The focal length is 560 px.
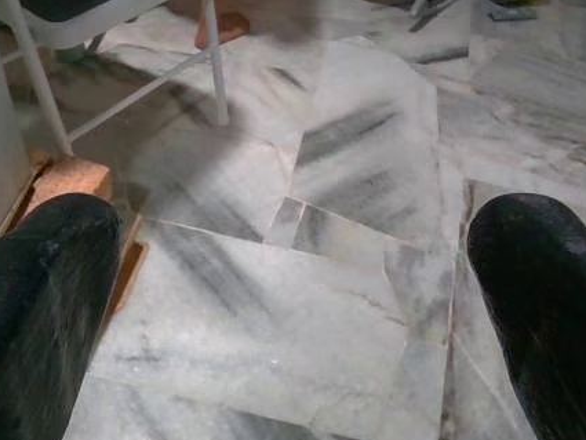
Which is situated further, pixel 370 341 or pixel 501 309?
pixel 370 341

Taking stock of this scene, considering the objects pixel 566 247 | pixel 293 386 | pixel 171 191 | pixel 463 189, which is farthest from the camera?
pixel 463 189

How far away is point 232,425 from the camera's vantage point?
2.675 feet

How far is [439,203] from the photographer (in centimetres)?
118.6

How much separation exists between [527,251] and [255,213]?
39.04 inches

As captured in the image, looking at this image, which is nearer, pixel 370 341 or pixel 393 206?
pixel 370 341

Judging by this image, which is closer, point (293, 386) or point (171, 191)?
point (293, 386)

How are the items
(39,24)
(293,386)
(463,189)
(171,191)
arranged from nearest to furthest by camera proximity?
(39,24) → (293,386) → (171,191) → (463,189)

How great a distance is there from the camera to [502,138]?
137.6 cm

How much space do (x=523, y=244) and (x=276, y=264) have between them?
3.027ft

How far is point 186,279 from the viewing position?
0.95 metres

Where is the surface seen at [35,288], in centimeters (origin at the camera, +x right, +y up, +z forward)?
(-3.2, -0.9, 6.7)

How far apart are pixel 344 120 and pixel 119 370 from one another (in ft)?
2.51

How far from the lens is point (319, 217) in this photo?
109.9 centimetres

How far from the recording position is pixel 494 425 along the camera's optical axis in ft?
2.96

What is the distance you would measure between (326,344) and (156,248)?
335 millimetres

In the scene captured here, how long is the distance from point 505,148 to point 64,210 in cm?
138.3

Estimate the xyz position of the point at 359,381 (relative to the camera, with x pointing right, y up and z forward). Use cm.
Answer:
(10.1, -25.1, 89.7)

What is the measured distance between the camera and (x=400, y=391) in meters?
0.90

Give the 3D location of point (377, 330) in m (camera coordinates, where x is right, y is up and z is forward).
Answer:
(0.139, -0.184, 0.962)

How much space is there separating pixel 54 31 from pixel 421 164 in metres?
0.82

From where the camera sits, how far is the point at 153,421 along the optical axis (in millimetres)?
795

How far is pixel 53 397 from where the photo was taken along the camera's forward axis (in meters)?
0.07
